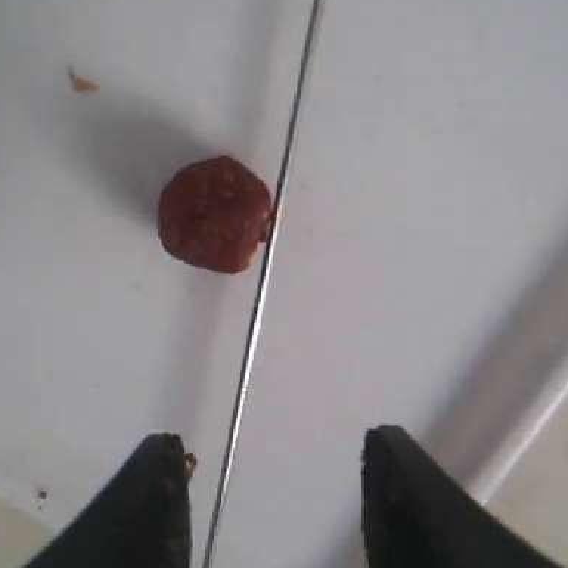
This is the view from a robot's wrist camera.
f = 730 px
> Gripper aimed at the tray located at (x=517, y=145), within 0.05 m? Write 1 for yes and 0 for no.
0
